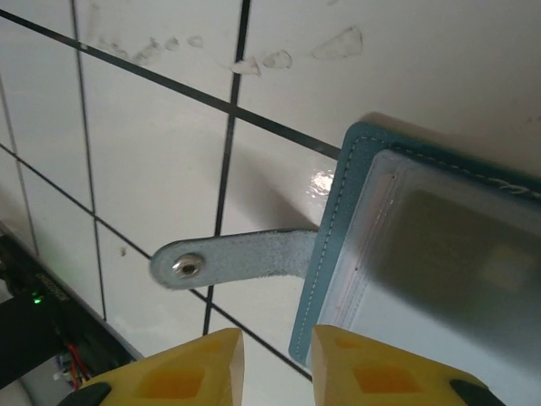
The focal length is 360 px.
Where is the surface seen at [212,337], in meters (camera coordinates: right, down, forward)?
(-0.013, 0.031, 0.082)

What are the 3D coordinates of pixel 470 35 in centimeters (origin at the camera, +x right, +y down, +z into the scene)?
(4.6, -3.8, 8.3)

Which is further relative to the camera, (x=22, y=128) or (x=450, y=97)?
(x=22, y=128)

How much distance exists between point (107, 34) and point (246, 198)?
0.315ft

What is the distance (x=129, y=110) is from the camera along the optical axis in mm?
167

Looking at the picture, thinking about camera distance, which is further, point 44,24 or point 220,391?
point 44,24

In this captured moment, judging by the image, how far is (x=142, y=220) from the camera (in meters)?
0.193

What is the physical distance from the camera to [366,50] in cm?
9.7

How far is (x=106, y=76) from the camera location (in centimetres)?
16.9

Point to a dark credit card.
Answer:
[461,236]

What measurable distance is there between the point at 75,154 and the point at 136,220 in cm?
5.9

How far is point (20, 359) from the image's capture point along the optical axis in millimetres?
278

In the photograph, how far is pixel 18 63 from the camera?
215mm

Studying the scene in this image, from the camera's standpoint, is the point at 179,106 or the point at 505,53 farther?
the point at 179,106

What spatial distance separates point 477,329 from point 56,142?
9.34 inches

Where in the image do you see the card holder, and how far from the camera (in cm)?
(342, 219), 11.3 cm

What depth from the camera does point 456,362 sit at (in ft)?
0.322

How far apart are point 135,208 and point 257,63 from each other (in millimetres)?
112

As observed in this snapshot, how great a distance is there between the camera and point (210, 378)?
64 millimetres
